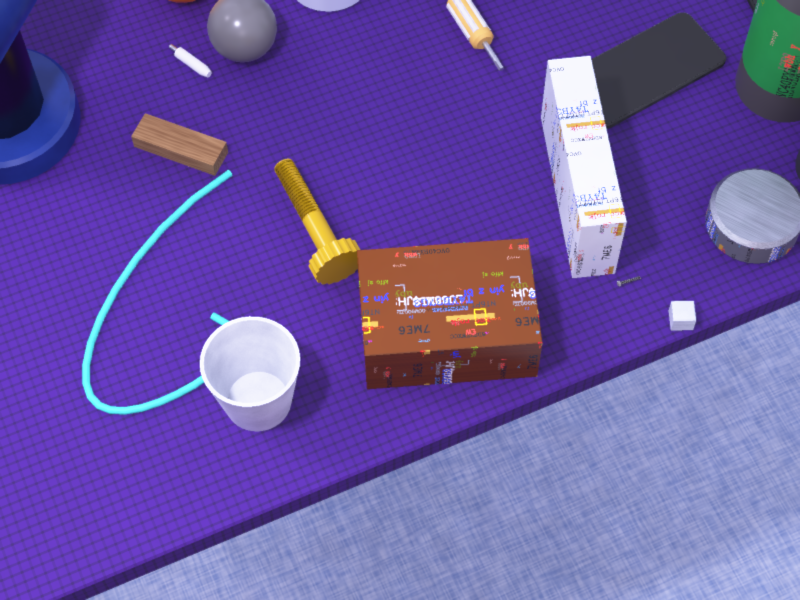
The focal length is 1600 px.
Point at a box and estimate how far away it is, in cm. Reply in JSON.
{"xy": [449, 313], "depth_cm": 134.8}
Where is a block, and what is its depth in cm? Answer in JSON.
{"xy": [180, 144], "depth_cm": 149.1}
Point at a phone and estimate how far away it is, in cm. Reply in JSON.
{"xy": [653, 66], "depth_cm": 154.0}
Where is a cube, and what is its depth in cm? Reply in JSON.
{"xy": [682, 315], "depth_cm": 139.9}
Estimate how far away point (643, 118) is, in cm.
152.2
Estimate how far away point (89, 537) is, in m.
1.327
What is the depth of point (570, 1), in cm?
158.9
